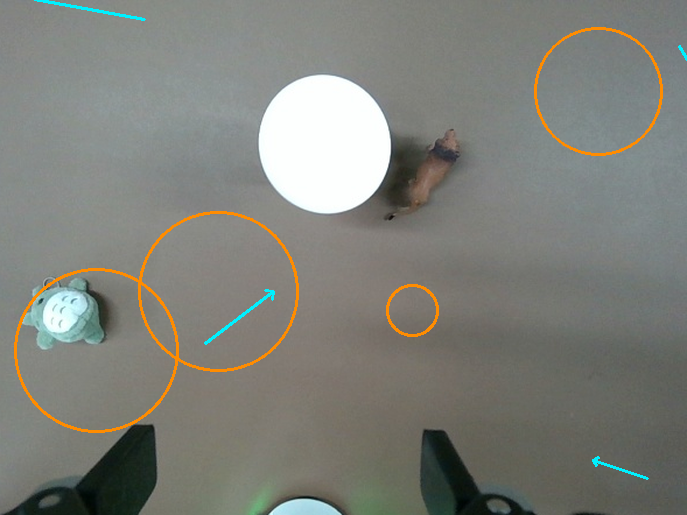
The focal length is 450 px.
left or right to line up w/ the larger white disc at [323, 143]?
Right.

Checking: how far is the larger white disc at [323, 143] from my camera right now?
About 386 millimetres.

